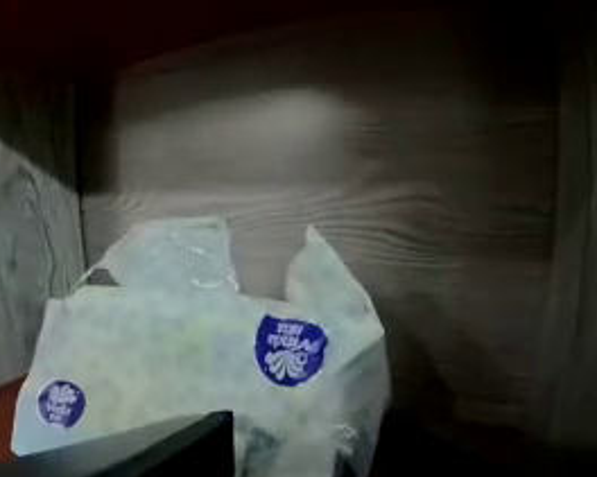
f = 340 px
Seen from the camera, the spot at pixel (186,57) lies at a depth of 19 centimeters.
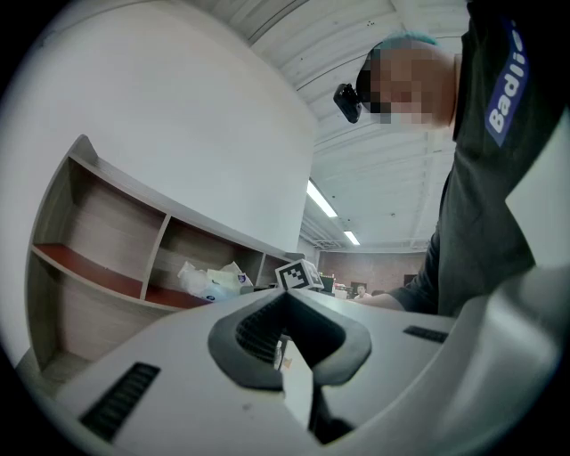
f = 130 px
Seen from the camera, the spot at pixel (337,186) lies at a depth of 257 centimeters.
